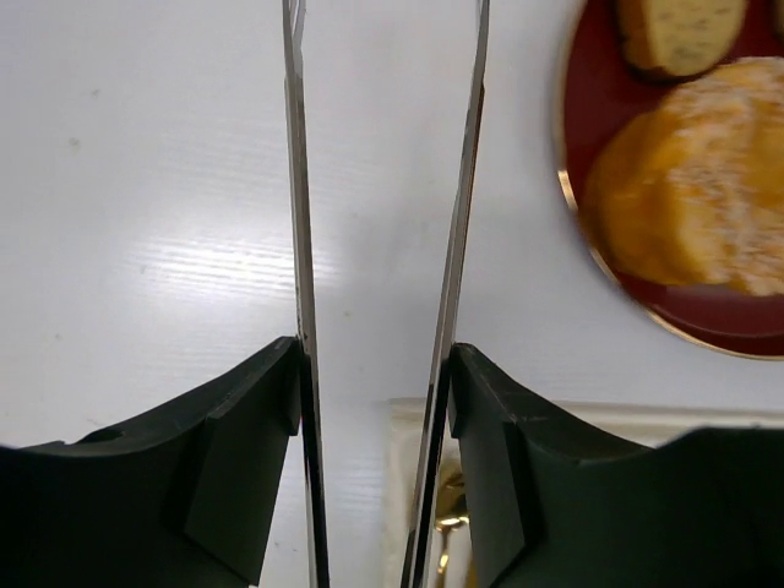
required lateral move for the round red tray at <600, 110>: Right.
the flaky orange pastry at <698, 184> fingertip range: 7.3 in.
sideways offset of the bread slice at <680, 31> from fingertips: 6.7 in to the right.
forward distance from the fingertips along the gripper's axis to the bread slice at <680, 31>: 8.3 in.
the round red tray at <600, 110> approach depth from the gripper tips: 7.8 in.
